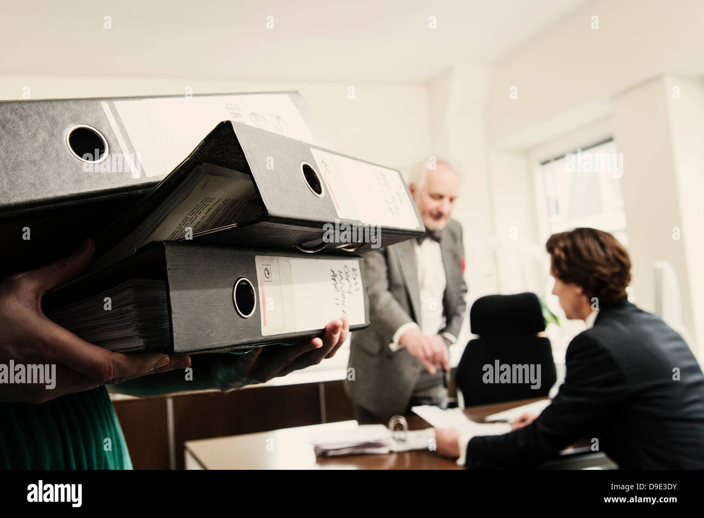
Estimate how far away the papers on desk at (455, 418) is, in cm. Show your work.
Endpoints: (412, 408), (509, 431)
Physical span ≈ 29.1 cm
Span in the image = √((509 − 412)² + (431 − 408)²) = 100 px
Focal length ≈ 520 px
Depth = focal length × physical span / span in the image = 520 × 29.1 / 100 = 151.3 cm
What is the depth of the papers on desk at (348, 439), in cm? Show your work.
Endpoints: (312, 444), (393, 438)
Physical span ≈ 20.2 cm
Span in the image = √((393 − 312)² + (444 − 438)²) = 81 px
Depth = focal length × physical span / span in the image = 520 × 20.2 / 81 = 129.7 cm
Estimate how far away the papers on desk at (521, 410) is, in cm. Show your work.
Endpoints: (485, 421), (551, 401)
Physical span ≈ 22.3 cm
Span in the image = √((551 − 485)² + (421 − 401)²) = 69 px
Depth = focal length × physical span / span in the image = 520 × 22.3 / 69 = 168.1 cm
